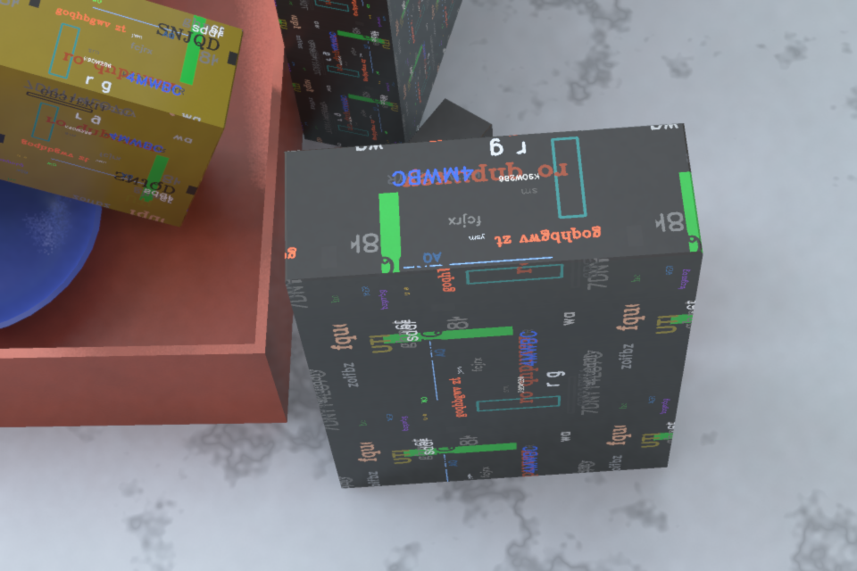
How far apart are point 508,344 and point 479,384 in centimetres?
3.7

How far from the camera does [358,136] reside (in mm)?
875

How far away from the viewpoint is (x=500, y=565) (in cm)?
77.2

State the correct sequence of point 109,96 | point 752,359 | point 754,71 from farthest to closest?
1. point 754,71
2. point 752,359
3. point 109,96

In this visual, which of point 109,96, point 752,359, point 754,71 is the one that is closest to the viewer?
point 109,96

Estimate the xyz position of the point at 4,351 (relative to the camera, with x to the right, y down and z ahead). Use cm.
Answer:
(-19.1, 3.0, 75.7)

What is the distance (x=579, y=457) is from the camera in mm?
775

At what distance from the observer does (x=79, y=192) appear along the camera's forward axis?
0.833 metres

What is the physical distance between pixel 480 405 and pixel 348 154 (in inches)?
5.42

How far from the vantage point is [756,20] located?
3.000 feet

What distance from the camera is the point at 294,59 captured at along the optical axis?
2.721 ft

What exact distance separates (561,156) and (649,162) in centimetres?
3.3

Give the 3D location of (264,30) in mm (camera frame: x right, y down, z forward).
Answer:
(-90, -141, 927)

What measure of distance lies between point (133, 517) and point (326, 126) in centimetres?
22.6

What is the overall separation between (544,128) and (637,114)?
0.050 meters

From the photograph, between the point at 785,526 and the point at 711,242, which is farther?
the point at 711,242

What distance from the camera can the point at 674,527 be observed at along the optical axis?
77.6cm

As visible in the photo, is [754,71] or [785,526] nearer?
[785,526]

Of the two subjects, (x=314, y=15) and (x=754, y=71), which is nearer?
(x=314, y=15)

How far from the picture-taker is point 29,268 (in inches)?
33.72

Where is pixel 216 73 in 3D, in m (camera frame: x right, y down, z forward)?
(-0.100, -0.100, 0.789)

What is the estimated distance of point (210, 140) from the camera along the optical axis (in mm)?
785

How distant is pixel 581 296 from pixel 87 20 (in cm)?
28.6
